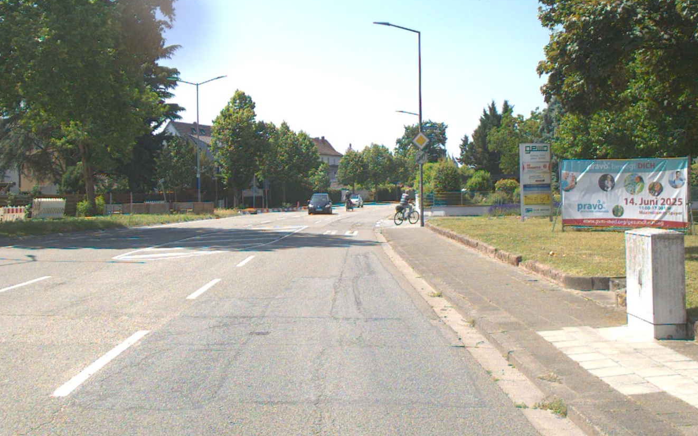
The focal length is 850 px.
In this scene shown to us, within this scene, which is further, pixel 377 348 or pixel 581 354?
pixel 377 348

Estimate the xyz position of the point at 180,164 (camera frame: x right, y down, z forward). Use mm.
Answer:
(-14276, -4281, 71696)

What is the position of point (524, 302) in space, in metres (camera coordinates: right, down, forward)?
(2.30, 1.06, 11.27)

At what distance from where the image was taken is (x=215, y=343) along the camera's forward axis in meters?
8.83

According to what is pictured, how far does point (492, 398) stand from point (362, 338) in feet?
8.97

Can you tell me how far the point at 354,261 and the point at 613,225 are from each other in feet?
26.1

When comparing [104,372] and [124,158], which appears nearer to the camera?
[104,372]

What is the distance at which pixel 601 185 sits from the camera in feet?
77.6

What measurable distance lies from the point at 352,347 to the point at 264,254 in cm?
1355

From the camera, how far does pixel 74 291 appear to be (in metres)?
13.2

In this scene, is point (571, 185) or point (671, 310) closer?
point (671, 310)

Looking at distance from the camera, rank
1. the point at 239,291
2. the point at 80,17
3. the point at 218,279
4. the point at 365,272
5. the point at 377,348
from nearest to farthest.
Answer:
the point at 377,348, the point at 239,291, the point at 218,279, the point at 365,272, the point at 80,17

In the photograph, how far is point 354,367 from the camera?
301 inches

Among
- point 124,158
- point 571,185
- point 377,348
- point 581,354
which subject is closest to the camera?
point 581,354

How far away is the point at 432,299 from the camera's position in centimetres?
1279

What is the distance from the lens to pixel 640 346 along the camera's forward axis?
7.97 metres

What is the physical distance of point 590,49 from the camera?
14618mm

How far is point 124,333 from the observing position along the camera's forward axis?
9272 mm

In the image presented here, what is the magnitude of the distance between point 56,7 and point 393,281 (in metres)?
18.3

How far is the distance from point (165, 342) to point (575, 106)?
11824mm

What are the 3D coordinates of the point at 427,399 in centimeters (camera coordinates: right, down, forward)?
(60, 132, 656)

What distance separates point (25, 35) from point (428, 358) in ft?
76.3

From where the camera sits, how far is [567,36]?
15068 millimetres
